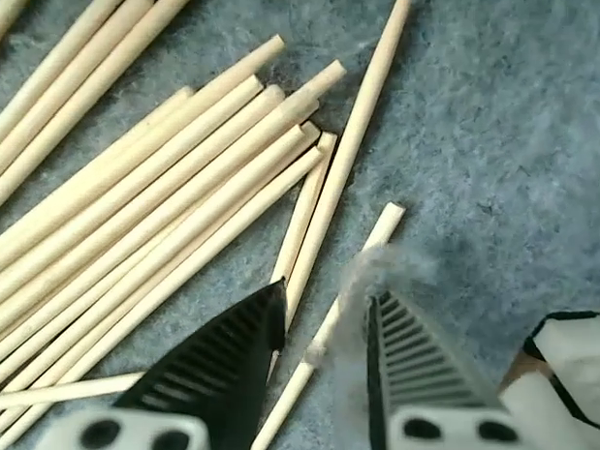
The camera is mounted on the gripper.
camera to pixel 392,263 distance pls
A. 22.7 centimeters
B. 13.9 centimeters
B.

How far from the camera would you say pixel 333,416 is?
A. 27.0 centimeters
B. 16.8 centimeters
B.

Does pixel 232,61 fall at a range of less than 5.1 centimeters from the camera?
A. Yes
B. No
B.

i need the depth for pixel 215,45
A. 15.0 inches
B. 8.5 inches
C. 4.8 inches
C.

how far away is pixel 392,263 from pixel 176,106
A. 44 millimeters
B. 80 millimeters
B.

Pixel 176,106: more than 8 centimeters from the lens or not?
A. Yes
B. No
A.

